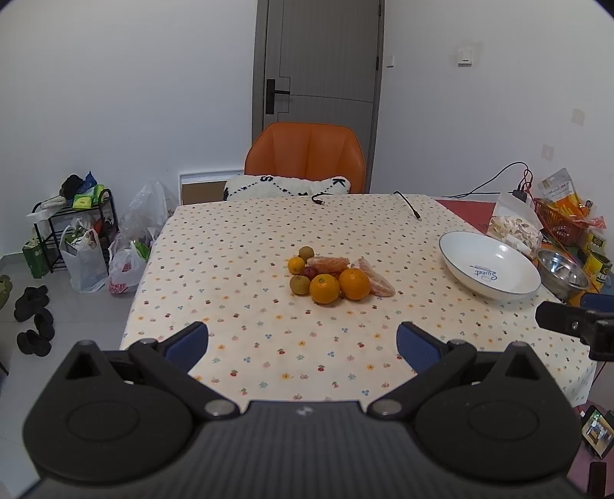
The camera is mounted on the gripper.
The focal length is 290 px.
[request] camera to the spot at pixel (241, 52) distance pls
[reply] ~1.42 m
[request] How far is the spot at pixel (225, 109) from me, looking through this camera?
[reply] ~1.59 m
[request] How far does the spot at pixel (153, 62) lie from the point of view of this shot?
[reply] ~1.29 m
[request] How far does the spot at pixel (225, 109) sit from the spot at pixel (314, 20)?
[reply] ~0.86 m
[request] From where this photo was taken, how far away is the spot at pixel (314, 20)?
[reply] ~1.39 m
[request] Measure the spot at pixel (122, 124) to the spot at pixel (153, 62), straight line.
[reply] ~0.45 m
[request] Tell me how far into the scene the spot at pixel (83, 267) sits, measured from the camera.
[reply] ~1.34 m
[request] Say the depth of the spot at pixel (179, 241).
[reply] ~0.49 m
